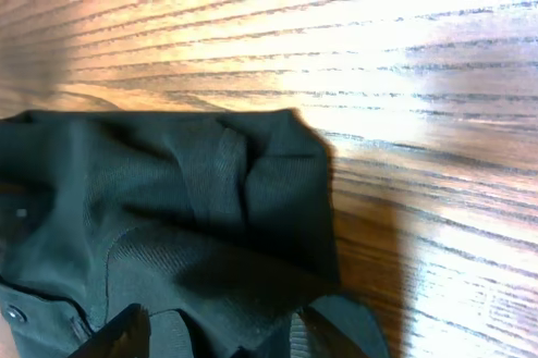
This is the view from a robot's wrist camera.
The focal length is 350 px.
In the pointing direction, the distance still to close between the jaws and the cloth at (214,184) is 0.06 m.
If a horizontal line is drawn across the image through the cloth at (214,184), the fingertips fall below it.
